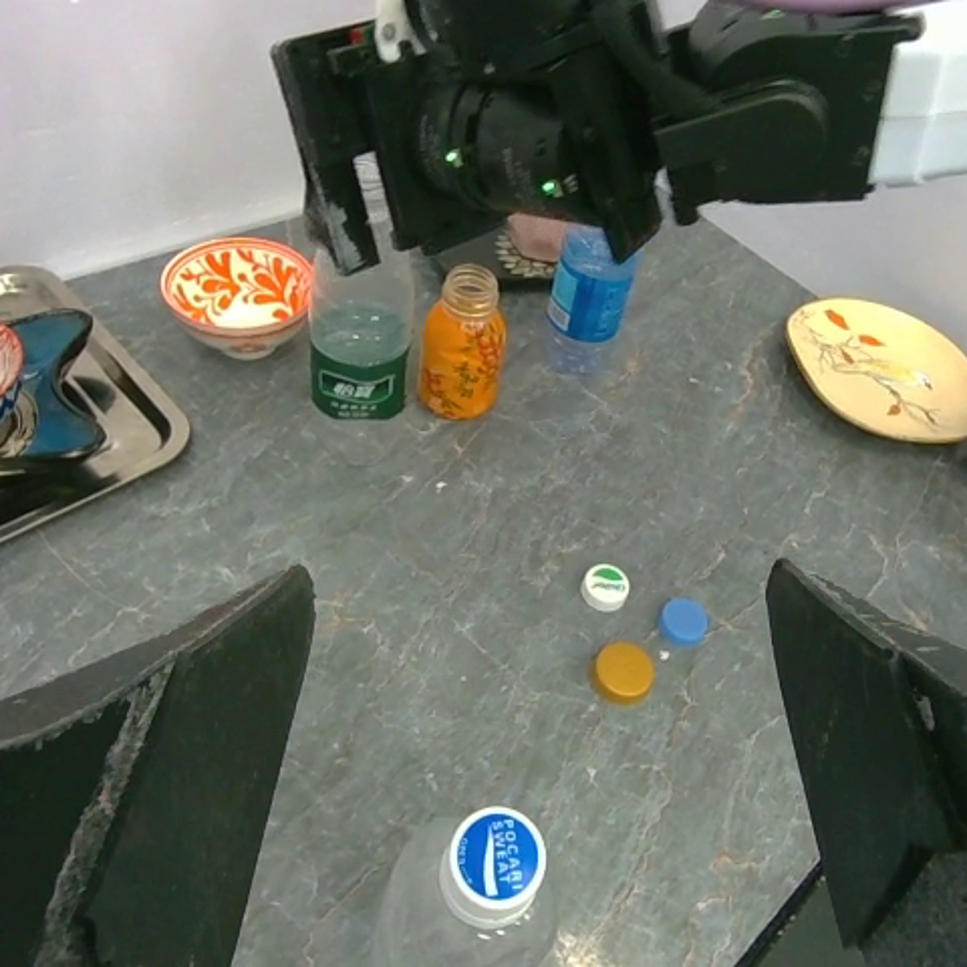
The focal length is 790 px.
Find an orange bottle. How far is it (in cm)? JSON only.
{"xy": [464, 343], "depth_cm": 57.8}
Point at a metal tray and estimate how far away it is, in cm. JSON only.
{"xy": [105, 381], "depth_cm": 59.0}
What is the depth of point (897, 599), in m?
0.601
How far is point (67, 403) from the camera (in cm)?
52.2
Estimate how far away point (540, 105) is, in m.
0.283
